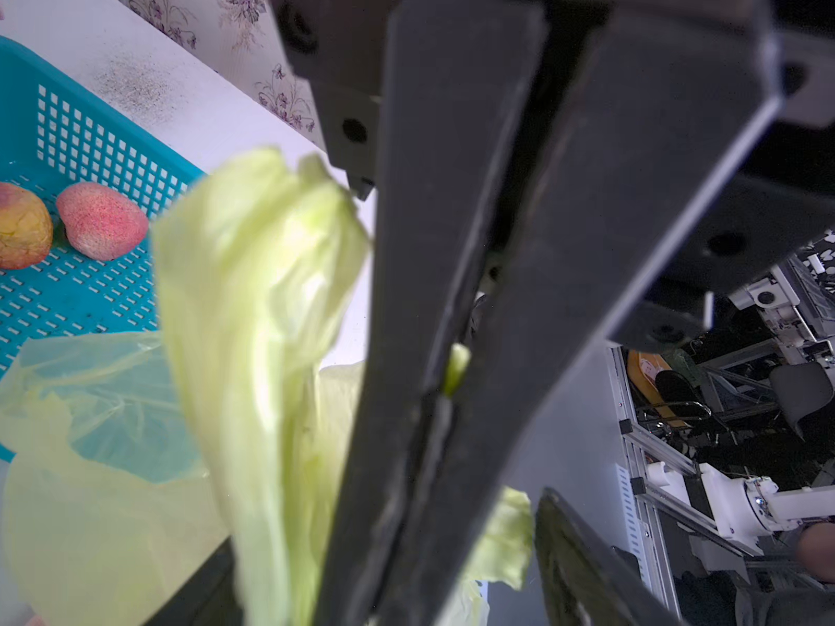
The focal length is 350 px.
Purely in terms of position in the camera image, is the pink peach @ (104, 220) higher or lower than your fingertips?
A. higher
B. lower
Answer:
A.
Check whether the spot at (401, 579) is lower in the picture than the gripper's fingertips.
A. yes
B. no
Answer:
A.
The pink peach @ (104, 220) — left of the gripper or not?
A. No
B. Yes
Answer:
B.
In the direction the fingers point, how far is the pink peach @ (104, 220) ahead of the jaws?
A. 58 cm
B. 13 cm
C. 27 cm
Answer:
C.
